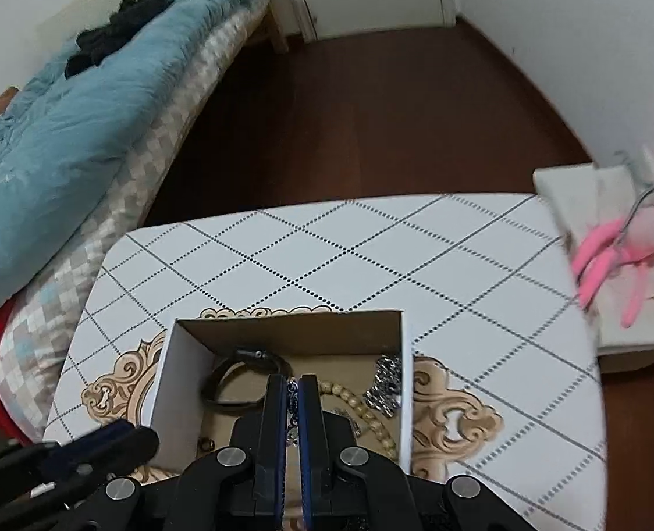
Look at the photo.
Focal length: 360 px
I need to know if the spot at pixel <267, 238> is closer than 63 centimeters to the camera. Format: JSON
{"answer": true}

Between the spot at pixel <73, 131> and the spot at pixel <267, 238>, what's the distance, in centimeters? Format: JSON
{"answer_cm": 39.3}

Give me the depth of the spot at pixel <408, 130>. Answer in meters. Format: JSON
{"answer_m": 1.163}

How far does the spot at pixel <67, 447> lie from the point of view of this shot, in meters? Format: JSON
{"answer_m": 0.120}

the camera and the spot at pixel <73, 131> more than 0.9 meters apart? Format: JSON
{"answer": false}

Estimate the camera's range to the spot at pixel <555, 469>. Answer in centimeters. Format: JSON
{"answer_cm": 19.8}

